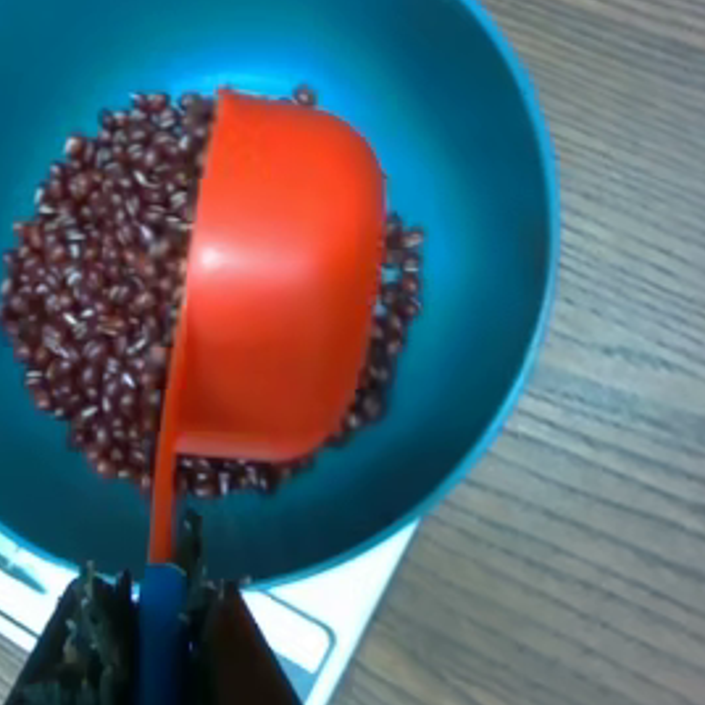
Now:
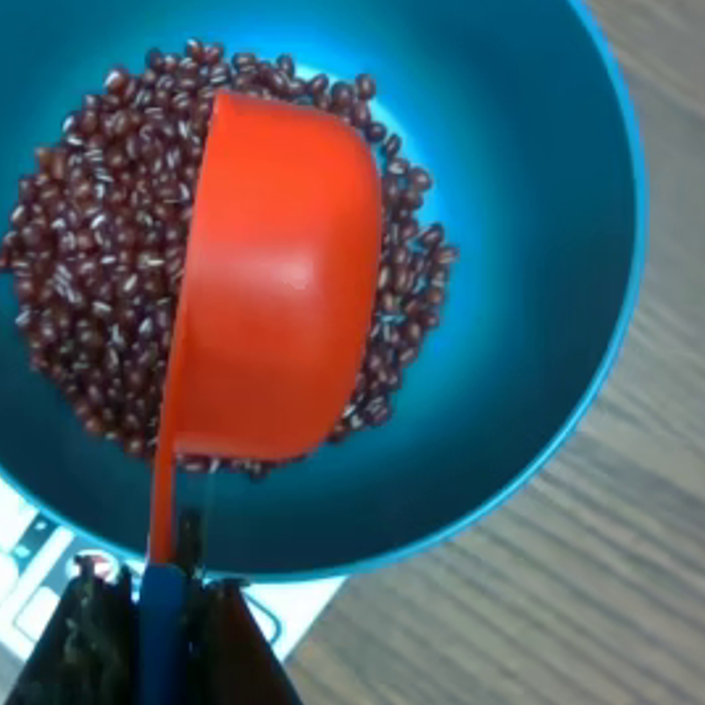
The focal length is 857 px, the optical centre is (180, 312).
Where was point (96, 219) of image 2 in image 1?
[72, 277]
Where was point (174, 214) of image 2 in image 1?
[142, 255]
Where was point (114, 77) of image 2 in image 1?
[72, 143]
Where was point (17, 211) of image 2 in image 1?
[4, 284]
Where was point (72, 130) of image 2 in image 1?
[43, 200]
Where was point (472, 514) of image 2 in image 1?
[437, 493]
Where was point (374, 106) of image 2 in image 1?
hidden
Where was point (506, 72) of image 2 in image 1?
[417, 54]
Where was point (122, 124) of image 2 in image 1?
[85, 185]
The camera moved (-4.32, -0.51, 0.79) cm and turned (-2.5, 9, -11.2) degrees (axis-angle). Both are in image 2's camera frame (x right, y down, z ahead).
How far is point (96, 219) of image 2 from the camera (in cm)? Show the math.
Same point in image 1: (72, 277)
Lens distortion: small
Corrected for the turn = (72, 277) rotated by (2.5, -9, 11.2) degrees = (-55, 203)
Parallax in x = -55 − 96 = -151 px
Pixels from centre = -55 − 180 = -235 px
Depth = (focal length × move right − pixels from centre × move ahead) ÷ parallax = (857 × (-4.32) − (-235) × 0.79) ÷ (-151) = (-3702.24 − (-185.65)) ÷ (-151) = -3516.59 ÷ (-151) = 23.3 cm
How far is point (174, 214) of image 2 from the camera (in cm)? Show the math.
Same point in image 1: (142, 255)
Lens distortion: small
Corrected for the turn = (142, 255) rotated by (2.5, -9, 11.2) degrees = (21, 196)
Parallax in x = 21 − 174 = -153 px
Pixels from centre = 21 − 180 = -159 px
Depth = (focal length × move right − pixels from centre × move ahead) ÷ parallax = (857 × (-4.32) − (-159) × 0.79) ÷ (-153) = (-3702.24 − (-125.61)) ÷ (-153) = -3576.63 ÷ (-153) = 23.4 cm
